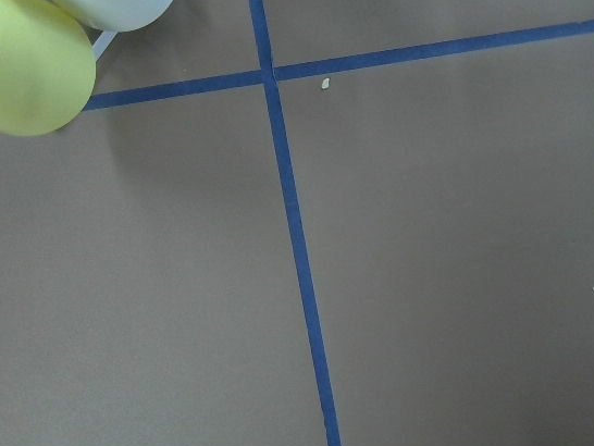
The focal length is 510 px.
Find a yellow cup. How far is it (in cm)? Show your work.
Position in the image: (47, 58)
Edge pixels: (47, 2), (47, 132)
Span in the image = 132 - 2 = 130 px
Physical span: about 6.6 cm
Distance = focal length * physical span / span in the image = 510 * 6.6 / 130 = 25.9 cm
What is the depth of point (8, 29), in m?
0.209
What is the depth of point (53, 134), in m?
0.354
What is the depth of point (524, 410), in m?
0.395
